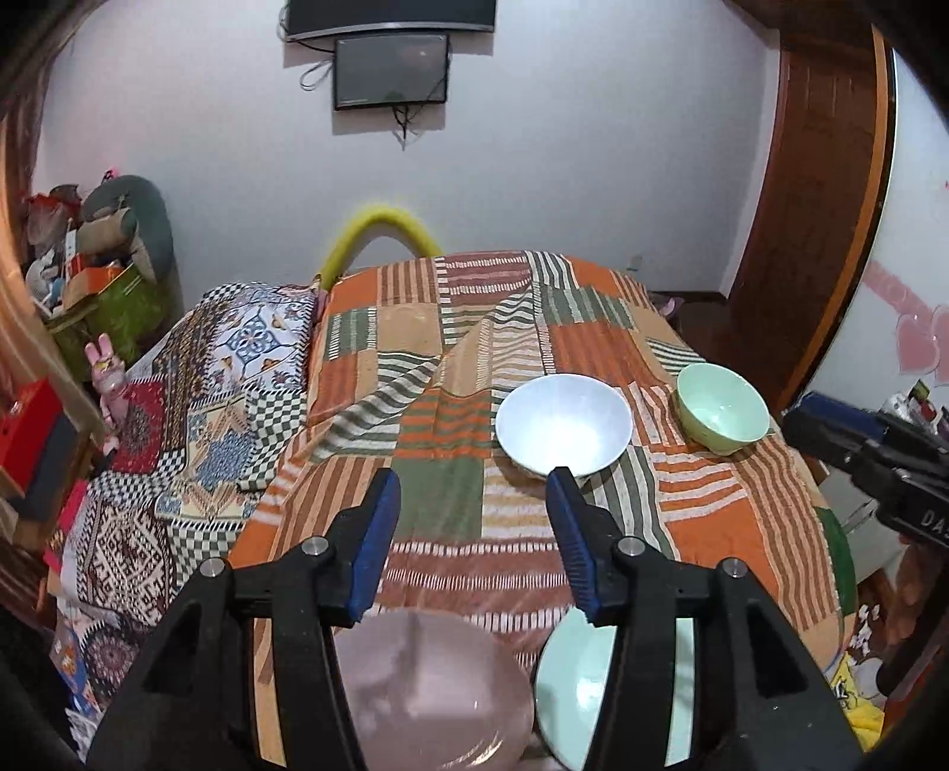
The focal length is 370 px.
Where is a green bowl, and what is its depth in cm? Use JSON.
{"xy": [721, 407], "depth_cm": 41.9}
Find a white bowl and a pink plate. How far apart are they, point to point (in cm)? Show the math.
White bowl: at (564, 430), depth ≈ 41.0 cm
Pink plate: at (433, 694), depth ≈ 19.6 cm
Difference in the image plane ≈ 22.2 cm
Depth difference = 41.0 - 19.6 = 21.4 cm
Total distance = √(difference in the image plane² + depth difference²) = √(22.2² + 21.4²) = 30.8 cm
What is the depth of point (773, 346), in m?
1.594
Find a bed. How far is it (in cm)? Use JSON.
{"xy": [742, 534], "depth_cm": 27.7}
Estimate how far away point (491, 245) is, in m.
1.469
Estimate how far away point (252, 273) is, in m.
1.239
